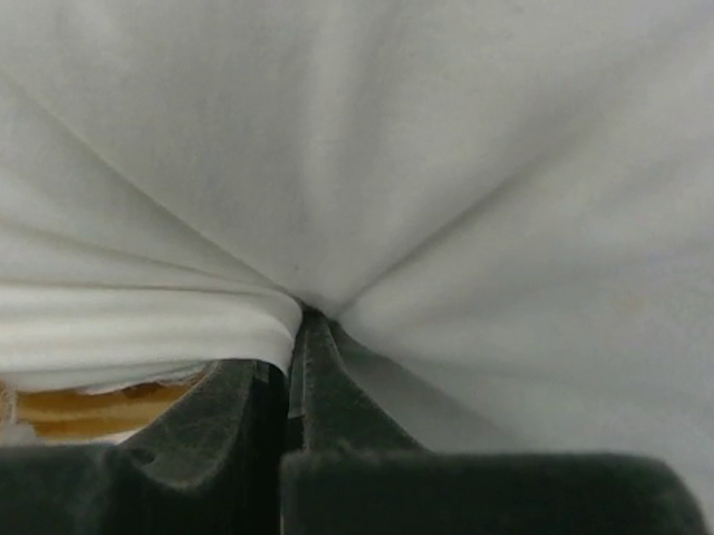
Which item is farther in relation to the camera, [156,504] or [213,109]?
[213,109]

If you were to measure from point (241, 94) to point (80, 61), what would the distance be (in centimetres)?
3.1

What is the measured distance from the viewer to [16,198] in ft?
0.43

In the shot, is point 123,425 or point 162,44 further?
point 123,425

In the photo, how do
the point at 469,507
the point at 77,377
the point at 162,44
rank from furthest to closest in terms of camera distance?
the point at 77,377, the point at 162,44, the point at 469,507

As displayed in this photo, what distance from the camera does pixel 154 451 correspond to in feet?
0.24

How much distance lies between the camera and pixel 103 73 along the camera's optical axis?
12.5 centimetres

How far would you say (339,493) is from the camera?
0.107 feet

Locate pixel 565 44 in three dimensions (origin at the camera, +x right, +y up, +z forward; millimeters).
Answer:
(39, 42, 127)

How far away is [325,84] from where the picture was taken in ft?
0.42

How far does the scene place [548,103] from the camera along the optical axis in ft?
0.42

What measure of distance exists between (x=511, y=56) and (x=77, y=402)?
0.12 m

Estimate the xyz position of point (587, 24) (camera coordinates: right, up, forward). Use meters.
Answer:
(0.043, 0.045, 0.126)

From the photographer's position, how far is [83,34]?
0.404 feet

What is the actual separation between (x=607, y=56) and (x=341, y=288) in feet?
0.22

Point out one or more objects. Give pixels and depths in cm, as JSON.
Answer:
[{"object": "white pillow", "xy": [431, 98], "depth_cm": 13.0}]

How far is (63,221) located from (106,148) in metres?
0.02

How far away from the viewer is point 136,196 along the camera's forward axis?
0.14 metres
